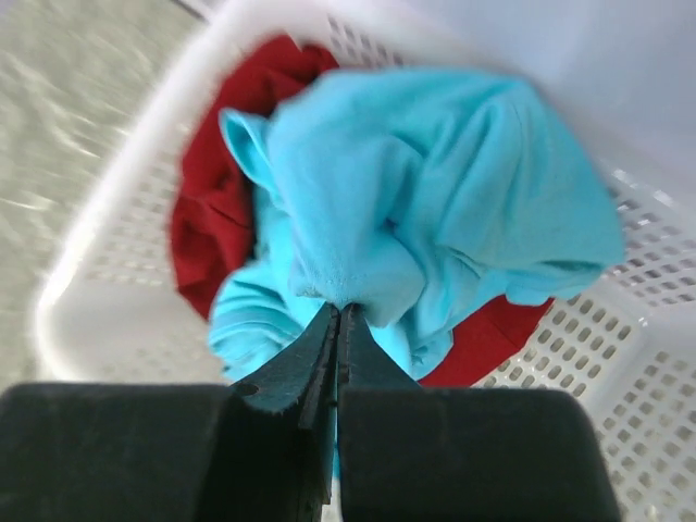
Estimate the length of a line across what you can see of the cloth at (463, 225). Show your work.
Real span ≈ 18.6 cm
Edge pixels: (256, 215), (620, 233)
Apparent span = √((620 − 256)² + (233 − 215)²) = 364 px
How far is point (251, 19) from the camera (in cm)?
22.7
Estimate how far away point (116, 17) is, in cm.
35.8
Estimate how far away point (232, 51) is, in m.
0.230
